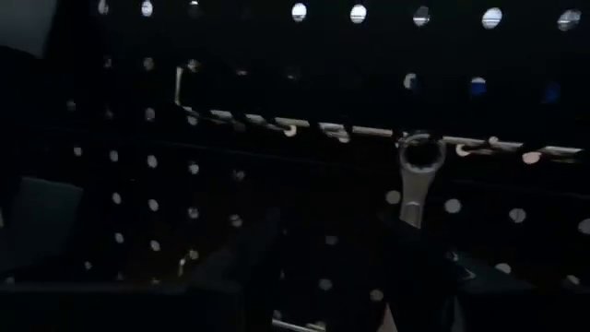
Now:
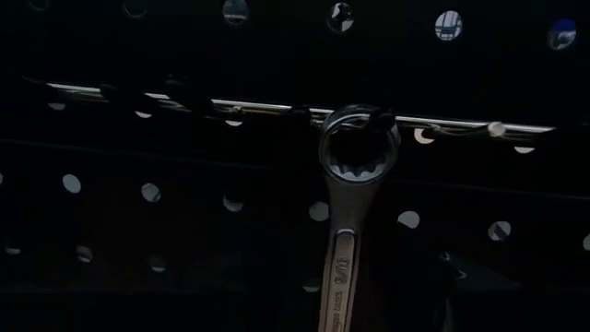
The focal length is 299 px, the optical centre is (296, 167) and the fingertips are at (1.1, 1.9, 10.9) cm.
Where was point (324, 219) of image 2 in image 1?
[396, 202]
